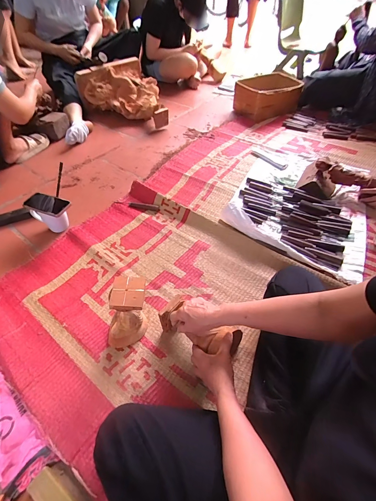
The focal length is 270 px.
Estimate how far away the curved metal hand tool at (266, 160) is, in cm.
122.6
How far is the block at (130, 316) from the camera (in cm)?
63.9
